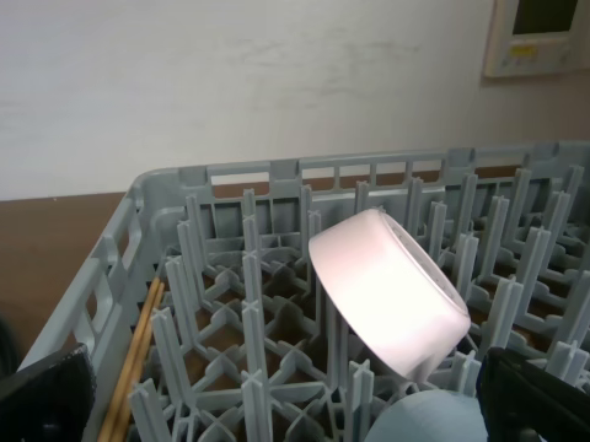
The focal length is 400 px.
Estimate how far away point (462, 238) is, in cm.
29.4
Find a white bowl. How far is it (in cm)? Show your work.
Location: (391, 292)
Endpoints: (334, 226), (445, 356)
Span in the image = √((445 - 334)² + (356 - 226)²) = 171 px
True span ≈ 10.0 cm
Depth = focal length · true span / span in the image = 400 · 10.0 / 171 = 23.4 cm
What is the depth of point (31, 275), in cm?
44.0
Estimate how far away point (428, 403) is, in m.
0.167
